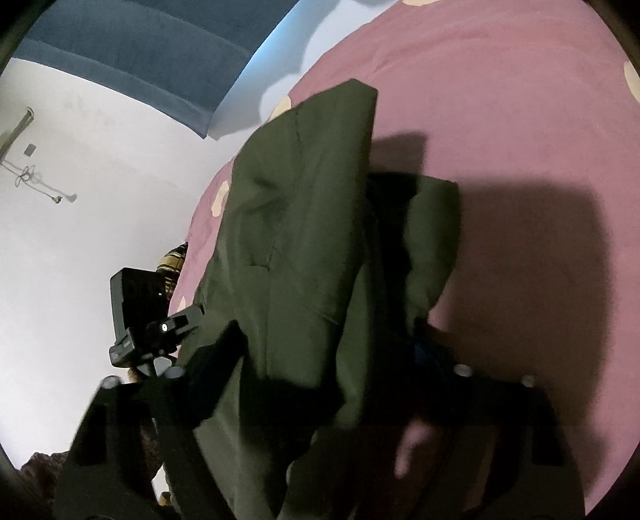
| depth order the spot at column 176, row 113 vs the pink sheet near column 520, row 159 - farther | The spot at column 176, row 113 |
| the spot at column 169, row 135 depth from viewpoint | 81.3 centimetres |
| the pink sheet near column 520, row 159–the spot at column 319, row 53 distance | 61.4 centimetres |
| greater camera distance (the spot at column 430, row 79, the spot at column 122, row 318) | The spot at column 122, row 318 |
| the spot at column 199, row 127 camera range | 69.0 centimetres |
| the spot at column 515, row 159 ↔ the spot at column 430, row 79 distance | 7.9 centimetres |
| depth to the spot at column 319, row 53 | 44.9 centimetres |
| the spot at column 515, row 159 camera distance | 6.6 centimetres |
